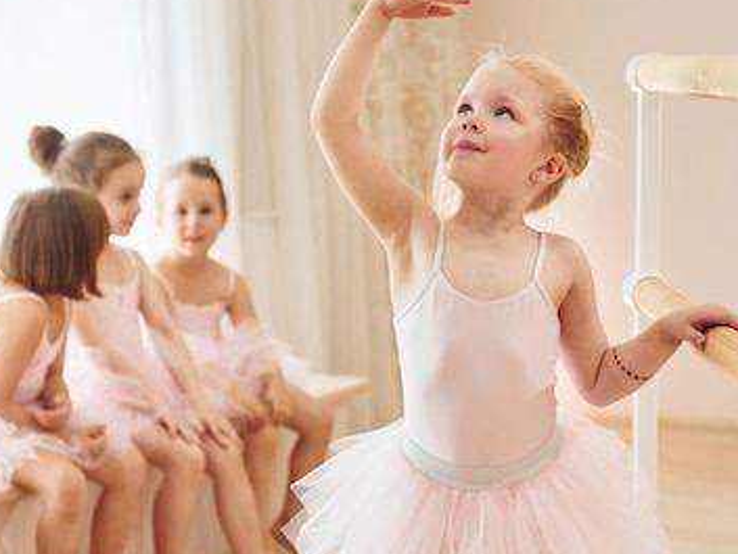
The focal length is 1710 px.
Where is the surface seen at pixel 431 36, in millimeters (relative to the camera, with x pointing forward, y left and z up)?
(4564, -167, 640)

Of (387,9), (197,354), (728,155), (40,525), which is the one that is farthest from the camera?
(728,155)

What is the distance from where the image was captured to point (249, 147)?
4.00 metres

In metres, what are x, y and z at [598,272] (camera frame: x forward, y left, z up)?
(4.86, -0.65, 0.01)

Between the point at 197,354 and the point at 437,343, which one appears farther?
the point at 197,354

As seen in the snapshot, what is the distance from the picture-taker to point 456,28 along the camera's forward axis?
4809 mm

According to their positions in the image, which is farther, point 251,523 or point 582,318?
point 251,523

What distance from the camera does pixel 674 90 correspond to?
73.8 inches

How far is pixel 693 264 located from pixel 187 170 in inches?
72.3

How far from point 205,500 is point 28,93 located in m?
0.91

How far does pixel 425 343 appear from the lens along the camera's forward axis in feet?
6.24

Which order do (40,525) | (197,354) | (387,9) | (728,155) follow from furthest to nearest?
(728,155)
(197,354)
(40,525)
(387,9)

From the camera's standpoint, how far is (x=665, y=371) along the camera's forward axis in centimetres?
483

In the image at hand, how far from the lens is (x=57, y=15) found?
355 centimetres

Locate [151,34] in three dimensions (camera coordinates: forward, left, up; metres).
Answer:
(3.72, 0.47, 0.53)

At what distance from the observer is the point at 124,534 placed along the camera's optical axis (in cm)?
302

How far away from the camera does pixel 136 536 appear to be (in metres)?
3.23

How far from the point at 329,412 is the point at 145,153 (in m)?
0.67

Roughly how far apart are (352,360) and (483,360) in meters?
2.44

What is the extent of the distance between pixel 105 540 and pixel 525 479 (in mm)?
1309

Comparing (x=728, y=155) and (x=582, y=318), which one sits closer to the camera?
(x=582, y=318)

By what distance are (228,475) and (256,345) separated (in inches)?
13.6

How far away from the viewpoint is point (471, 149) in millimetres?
1904
